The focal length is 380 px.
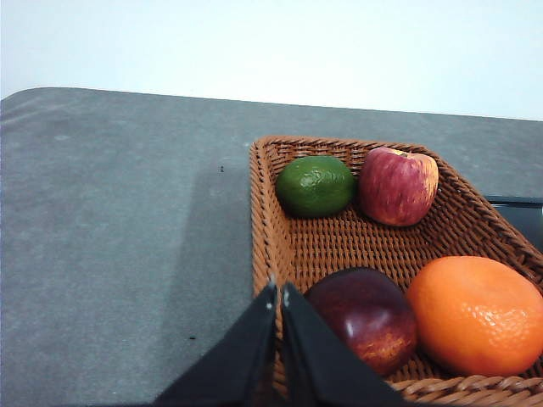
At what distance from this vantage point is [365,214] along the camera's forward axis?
1.212 feet

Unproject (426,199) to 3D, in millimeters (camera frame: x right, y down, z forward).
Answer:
(127, -3, 341)

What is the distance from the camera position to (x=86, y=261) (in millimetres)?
309

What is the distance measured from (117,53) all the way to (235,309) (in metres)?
0.563

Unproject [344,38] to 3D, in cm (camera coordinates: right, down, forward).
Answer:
(10.9, -28.8, 67.7)

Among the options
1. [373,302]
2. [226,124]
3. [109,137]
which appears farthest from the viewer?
[226,124]

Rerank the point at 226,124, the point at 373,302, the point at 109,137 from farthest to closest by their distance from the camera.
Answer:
the point at 226,124 > the point at 109,137 > the point at 373,302

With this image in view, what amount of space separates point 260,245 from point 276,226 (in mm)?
45

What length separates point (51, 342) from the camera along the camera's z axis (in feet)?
0.796

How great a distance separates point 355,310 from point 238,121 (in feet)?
1.565

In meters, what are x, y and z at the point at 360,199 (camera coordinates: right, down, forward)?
(0.074, -0.003, 0.366)

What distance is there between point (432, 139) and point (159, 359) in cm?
54.7

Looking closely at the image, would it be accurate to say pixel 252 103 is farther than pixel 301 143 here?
Yes

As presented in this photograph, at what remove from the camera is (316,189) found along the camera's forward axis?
34.2 centimetres

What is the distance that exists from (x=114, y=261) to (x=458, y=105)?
0.697m

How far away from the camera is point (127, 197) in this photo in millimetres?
396

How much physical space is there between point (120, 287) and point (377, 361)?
19.5cm

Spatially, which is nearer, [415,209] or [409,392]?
[409,392]

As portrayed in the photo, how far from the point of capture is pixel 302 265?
12.26 inches

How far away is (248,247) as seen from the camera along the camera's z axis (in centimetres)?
34.3

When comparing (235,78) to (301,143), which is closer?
(301,143)

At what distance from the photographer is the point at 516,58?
2.353 ft

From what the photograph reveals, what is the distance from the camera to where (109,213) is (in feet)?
1.210
